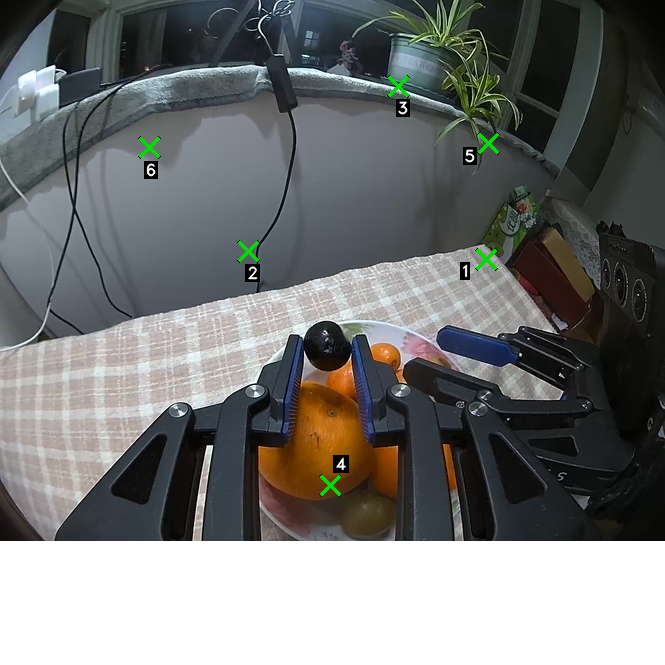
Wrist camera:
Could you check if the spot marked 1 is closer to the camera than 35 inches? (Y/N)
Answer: Y.
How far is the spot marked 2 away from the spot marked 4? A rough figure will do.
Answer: 14 inches.
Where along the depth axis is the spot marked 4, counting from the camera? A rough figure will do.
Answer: 3 inches.
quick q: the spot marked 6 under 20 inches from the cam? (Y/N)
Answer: Y.
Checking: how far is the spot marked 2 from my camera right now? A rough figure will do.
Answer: 15 inches.
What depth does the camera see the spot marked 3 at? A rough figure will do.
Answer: 13 inches.
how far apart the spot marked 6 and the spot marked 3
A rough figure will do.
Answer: 16 inches.
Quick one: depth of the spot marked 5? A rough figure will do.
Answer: 17 inches.
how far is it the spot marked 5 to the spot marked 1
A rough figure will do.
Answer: 11 inches.
